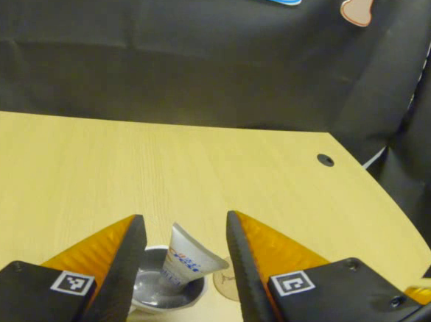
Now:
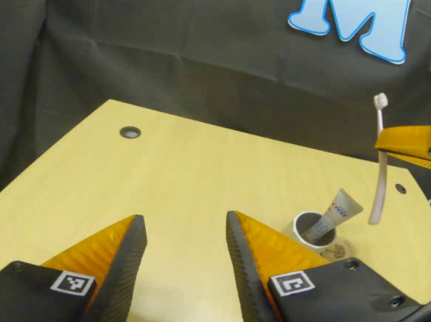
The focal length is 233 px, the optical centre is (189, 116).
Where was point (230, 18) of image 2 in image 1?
out of view
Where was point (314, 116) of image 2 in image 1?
[187, 85]
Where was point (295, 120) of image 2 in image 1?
[162, 93]
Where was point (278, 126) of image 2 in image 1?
[142, 104]
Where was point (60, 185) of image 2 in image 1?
out of view
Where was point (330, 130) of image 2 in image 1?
[212, 99]
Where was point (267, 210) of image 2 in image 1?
hidden
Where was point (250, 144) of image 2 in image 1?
[102, 134]
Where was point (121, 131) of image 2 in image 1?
out of view
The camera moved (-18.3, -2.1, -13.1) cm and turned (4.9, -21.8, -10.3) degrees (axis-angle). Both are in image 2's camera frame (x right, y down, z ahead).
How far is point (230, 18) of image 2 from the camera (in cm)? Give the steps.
In image 1: out of view, so can't triangulate
Estimated depth ≈ 64.7 cm
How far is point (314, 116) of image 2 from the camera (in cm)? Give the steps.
In image 1: (187, 85)
Lens distortion: too large to triangulate
Estimated depth ≈ 68.5 cm
